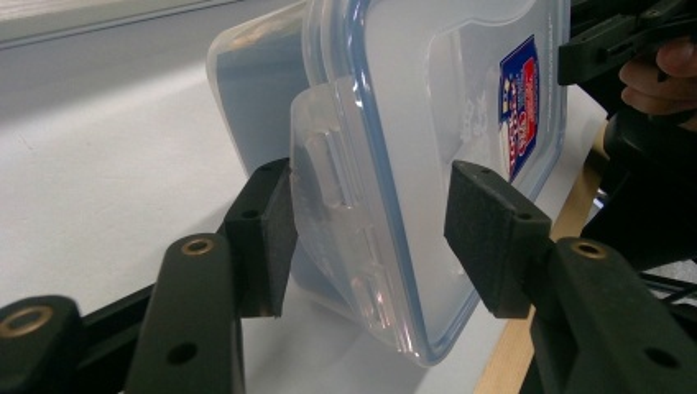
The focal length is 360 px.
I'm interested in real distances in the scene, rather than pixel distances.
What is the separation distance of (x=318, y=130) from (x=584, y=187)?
0.310 m

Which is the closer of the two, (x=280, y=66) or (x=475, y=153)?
(x=280, y=66)

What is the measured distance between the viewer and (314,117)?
0.094 metres

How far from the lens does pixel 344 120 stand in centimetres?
9.0

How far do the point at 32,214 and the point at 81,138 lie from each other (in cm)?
4.0

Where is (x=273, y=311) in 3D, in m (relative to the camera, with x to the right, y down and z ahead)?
(-0.017, 0.026, 0.083)

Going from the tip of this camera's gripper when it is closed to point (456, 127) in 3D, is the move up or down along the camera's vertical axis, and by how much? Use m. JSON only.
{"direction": "up", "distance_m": 0.024}

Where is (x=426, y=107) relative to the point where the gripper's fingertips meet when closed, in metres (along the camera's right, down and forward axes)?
(0.022, -0.026, 0.015)

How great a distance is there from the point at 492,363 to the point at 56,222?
0.681 ft

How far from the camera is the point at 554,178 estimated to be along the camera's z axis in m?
0.300

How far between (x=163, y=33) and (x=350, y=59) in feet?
0.592

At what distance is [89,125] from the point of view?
0.538ft

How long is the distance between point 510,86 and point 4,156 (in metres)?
0.231

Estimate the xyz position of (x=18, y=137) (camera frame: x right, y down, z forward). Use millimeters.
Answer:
(-139, -25, 149)

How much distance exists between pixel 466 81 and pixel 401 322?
10.1cm

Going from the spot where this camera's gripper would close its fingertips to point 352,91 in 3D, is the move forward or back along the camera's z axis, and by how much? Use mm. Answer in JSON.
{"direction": "back", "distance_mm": 22}

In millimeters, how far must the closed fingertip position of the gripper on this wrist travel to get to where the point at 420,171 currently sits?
26

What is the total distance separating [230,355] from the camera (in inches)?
1.93

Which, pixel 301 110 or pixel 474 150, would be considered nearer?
pixel 301 110

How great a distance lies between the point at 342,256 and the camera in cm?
11.3

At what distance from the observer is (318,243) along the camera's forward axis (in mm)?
118

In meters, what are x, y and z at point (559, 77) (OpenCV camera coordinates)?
(0.115, -0.065, 0.194)

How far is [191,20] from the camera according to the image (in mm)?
225

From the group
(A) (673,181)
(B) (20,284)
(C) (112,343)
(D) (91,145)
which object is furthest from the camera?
(A) (673,181)

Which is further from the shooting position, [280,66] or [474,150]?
[474,150]

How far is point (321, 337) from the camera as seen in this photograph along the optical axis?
0.511ft

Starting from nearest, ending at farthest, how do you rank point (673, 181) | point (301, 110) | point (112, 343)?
1. point (112, 343)
2. point (301, 110)
3. point (673, 181)
